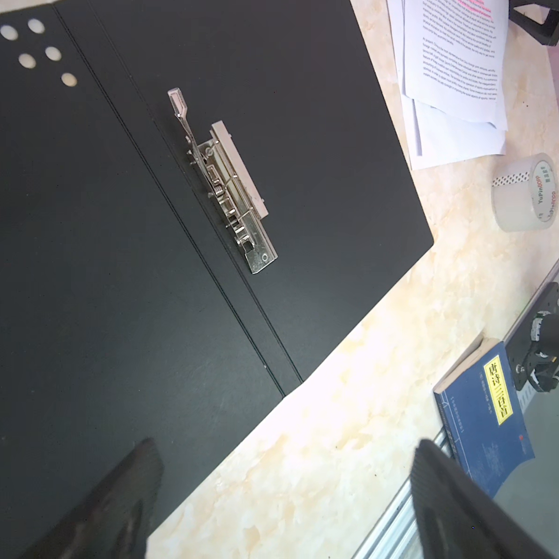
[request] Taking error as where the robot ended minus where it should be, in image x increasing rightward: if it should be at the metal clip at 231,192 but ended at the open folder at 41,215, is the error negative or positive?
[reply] negative
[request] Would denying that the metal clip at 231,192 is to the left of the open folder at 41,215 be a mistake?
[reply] no
